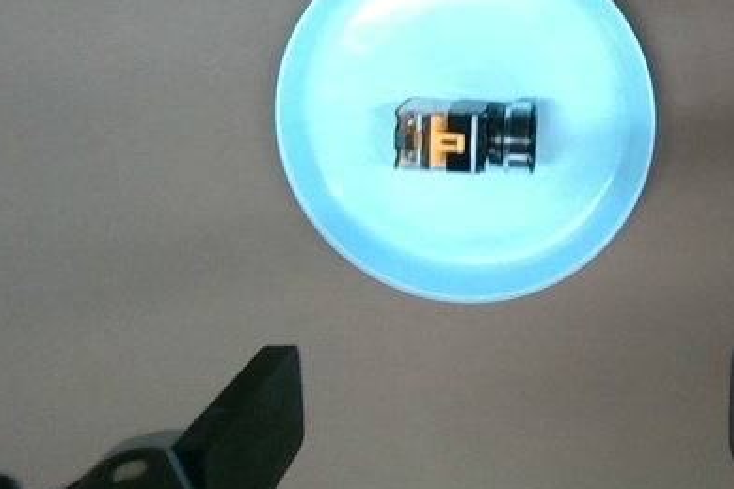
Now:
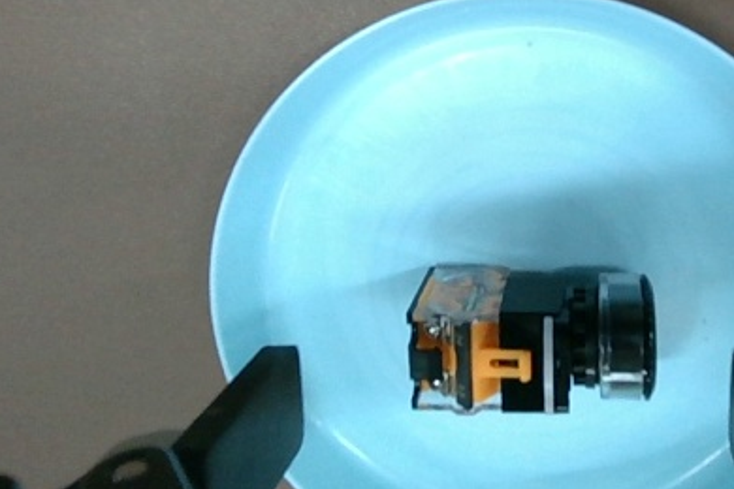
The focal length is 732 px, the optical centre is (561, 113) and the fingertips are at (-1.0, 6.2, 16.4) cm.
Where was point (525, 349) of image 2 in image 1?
[461, 132]
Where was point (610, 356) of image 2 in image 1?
[509, 145]
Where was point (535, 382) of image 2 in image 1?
[466, 154]
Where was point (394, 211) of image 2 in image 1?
[390, 63]
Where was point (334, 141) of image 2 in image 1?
[356, 18]
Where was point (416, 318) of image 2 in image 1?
[400, 113]
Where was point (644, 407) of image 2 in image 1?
[529, 181]
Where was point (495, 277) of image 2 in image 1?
[448, 100]
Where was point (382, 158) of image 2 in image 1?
[385, 30]
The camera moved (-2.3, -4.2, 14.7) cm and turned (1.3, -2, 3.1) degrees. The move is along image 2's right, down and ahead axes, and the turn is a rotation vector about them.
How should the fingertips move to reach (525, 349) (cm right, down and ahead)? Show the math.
Match in image 1: (461, 132)
Lens distortion: small
Without the rotation = (461, 132) rotated by (-1.3, 2, -3.1) degrees = (488, 153)
Disparity in y = 153 − 349 = -196 px
Pixels from centre = 153 − 113 = 40 px
Depth = (focal length × move down − pixels from centre × move ahead) / disparity = (732 × (-4.2) − 40 × 14.7) / (-196) = (-3074.4 − 588) / (-196) = -3662.4 / (-196) = 18.7 cm
Right of the camera = (x − centre x) × depth / focal length = (525 − 561) × 18.7 / 732 = -0.9 cm
Down from the camera = (y − centre y) × depth / focal length = (349 − 113) × 18.7 / 732 = 6.0 cm
Offset = (right, down, depth) − fingertips = (-0.9, 6.0, 18.7) − (-1.0, 6.2, 16.4) = (0.1, -0.2, 2.3) cm
Would the fingertips close on that exact spot? no
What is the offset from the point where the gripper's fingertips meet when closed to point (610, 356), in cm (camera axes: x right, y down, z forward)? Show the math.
Match in image 1: (509, 145)
Lens distortion: small
Without the rotation = (509, 145) rotated by (-1.3, 2, -3.1) degrees = (537, 164)
Disparity in y = 164 − 356 = -192 px
Pixels from centre = 164 − 113 = 51 px
Depth = (focal length × move down − pixels from centre × move ahead) / disparity = (732 × (-4.2) − 51 × 14.7) / (-192) = (-3074.4 − 749.7) / (-192) = -3824.1 / (-192) = 19.9 cm
Right of the camera = (x − centre x) × depth / focal length = (610 − 561) × 19.9 / 732 = 1.3 cm
Down from the camera = (y − centre y) × depth / focal length = (356 − 113) × 19.9 / 732 = 6.6 cm
Offset = (right, down, depth) − fingertips = (1.3, 6.6, 19.9) − (-1.0, 6.2, 16.4) = (2.3, 0.4, 3.5) cm
Would the fingertips close on that exact spot? no
